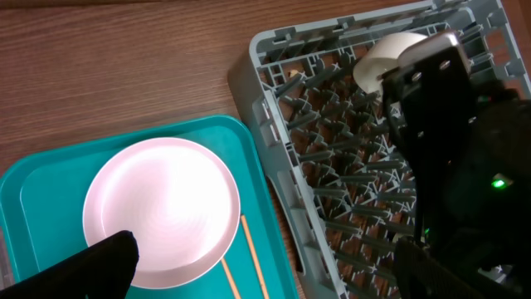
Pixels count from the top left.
<question>What's the distance from the claw tips to the plate at x=163, y=195?</question>
<answer>Around 29.2 cm</answer>
<question>What's the distance from the claw tips to the dish rack at x=338, y=173?</question>
<answer>Around 35.8 cm</answer>
<question>What's the distance from the claw tips to the teal tray at x=45, y=183?</question>
<answer>Around 34.2 cm</answer>
